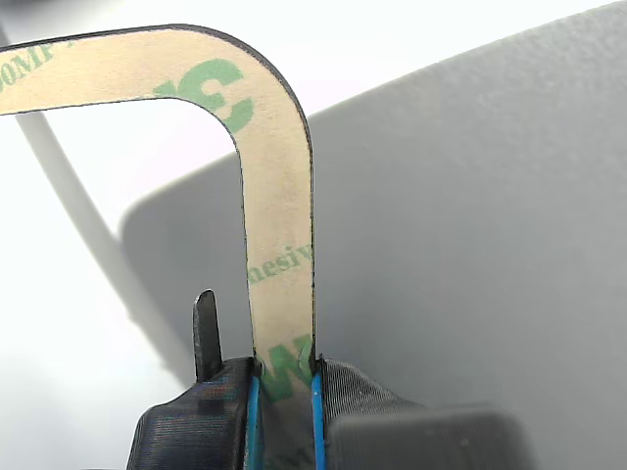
Checking: how far is the spot at pixel 171,268 from my camera right now? Report lengths in centimetres. No need to be exact. Say it as you would aloud. Twenty-two centimetres
How far is it from the spot at pixel 409,127 over to the spot at pixel 570,109? Report lengths in centimetres. No need to be exact. Say it as you would aloud. Six centimetres
How far away from the viewer does the spot at pixel 450,139 sit? Report lengths in centimetres. No need to be exact. Say it as you would aloud. Twenty-one centimetres
In this image, is the spot at pixel 143,129 over 9 centimetres away from the camera? Reply YES or NO. YES
Camera-to-spot at pixel 570,109 range? Report lengths in centimetres. No need to be exact. Say it as you would aloud. Twenty-one centimetres
